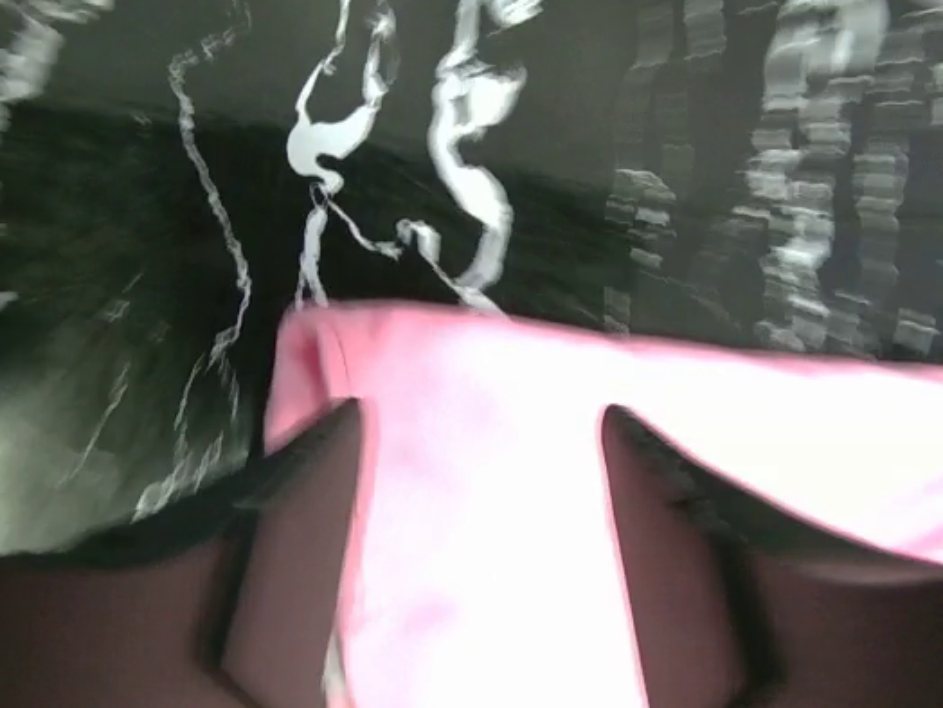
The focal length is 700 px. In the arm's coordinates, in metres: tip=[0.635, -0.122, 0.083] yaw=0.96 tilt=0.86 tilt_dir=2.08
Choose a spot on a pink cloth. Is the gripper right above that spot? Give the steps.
Pink cloth: pixel (483, 606)
Going straight down, the gripper lands at: (404, 379)
Error right in the picture ≈ 0.026 m
Error up in the picture ≈ -0.073 m
Picture right, in the arm's axes = (cos(yaw), sin(yaw)) = (cos(0.96), sin(0.96)) = (0.574, 0.819)
Picture up, in the arm's axes = (-sin(yaw), cos(yaw)) = (-0.819, 0.574)
Move = error right × picture right + error up × picture up = 0.026 × (0.574, 0.819) + (-0.073) × (-0.819, 0.574) = (0.075, -0.021) m
New position = tip + move = (0.635, -0.122) + (0.075, -0.021) = (0.710, -0.143) m
Distance to move = √(0.075² + (-0.021)²) = 0.078 m
Lined up (within 0.02 m)? 0.078 ≥ 0.02, so no
